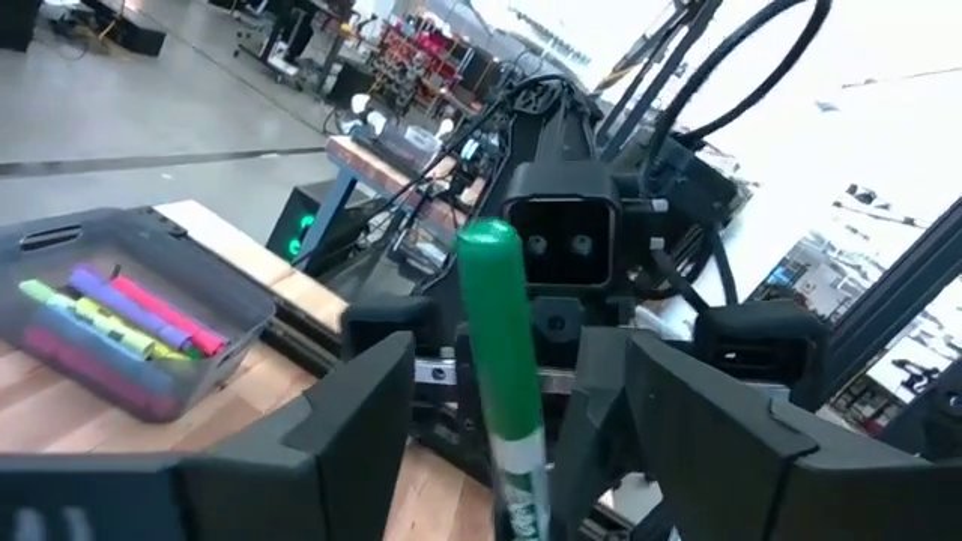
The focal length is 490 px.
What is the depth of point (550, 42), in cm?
383.4
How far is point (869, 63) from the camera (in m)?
3.39
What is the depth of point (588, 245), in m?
0.20
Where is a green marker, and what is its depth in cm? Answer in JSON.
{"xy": [489, 241], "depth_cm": 9.7}
